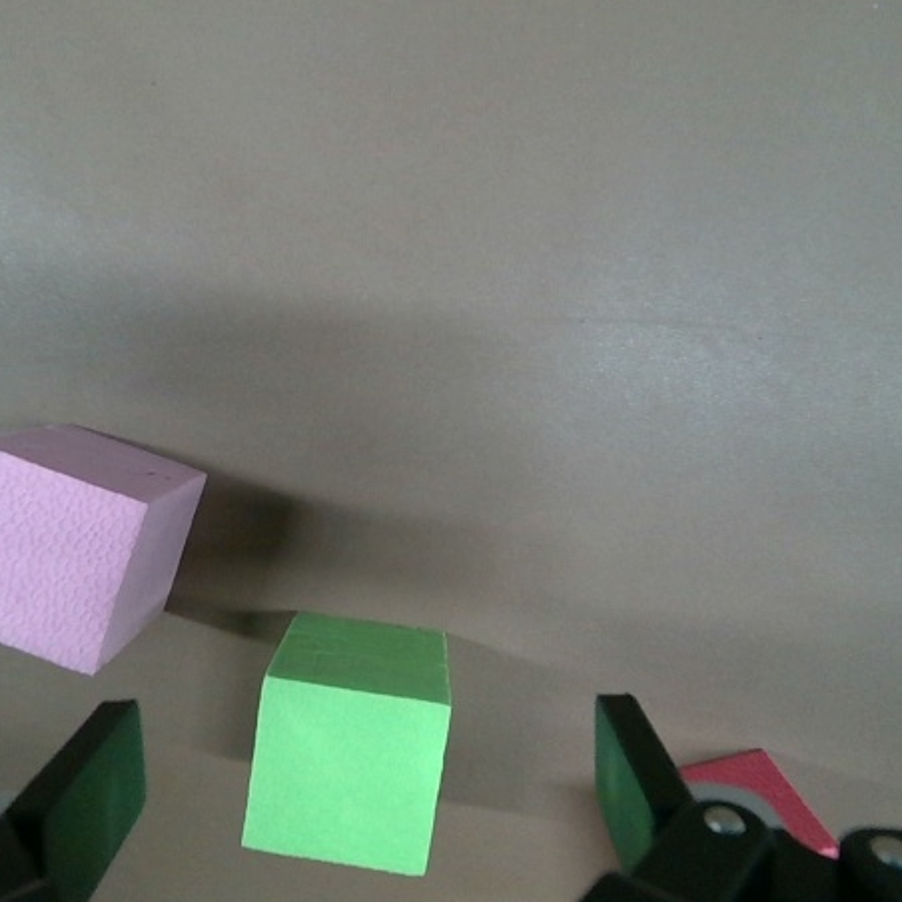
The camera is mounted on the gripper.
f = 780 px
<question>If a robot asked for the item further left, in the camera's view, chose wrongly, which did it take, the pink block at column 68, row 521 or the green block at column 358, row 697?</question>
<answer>the green block</answer>
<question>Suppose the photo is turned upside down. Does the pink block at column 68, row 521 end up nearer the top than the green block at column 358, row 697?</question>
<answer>no</answer>
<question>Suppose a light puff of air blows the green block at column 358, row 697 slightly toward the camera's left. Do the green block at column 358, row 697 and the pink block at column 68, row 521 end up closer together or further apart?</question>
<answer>closer together</answer>
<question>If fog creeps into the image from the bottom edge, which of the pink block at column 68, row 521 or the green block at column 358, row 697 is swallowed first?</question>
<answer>the green block</answer>
